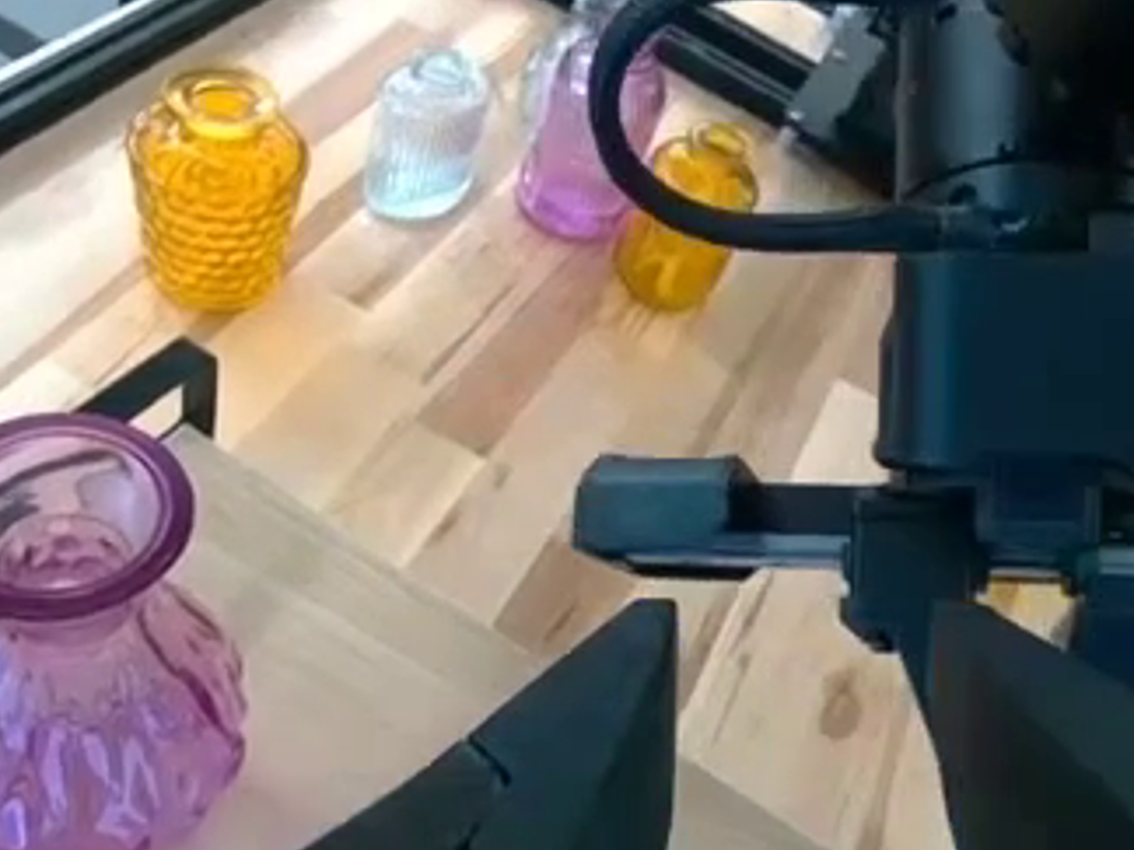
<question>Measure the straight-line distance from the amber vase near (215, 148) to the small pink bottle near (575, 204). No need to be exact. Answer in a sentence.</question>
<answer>The vector from the amber vase near (215, 148) to the small pink bottle near (575, 204) has a length of 206 millimeters.</answer>
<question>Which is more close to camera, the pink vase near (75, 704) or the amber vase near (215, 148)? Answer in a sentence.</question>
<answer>Between the amber vase near (215, 148) and the pink vase near (75, 704), the nearer to the camera turns out to be the pink vase.</answer>
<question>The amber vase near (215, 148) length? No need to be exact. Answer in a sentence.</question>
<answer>Physically, the amber vase near (215, 148) is about 106 millimeters in length.</answer>
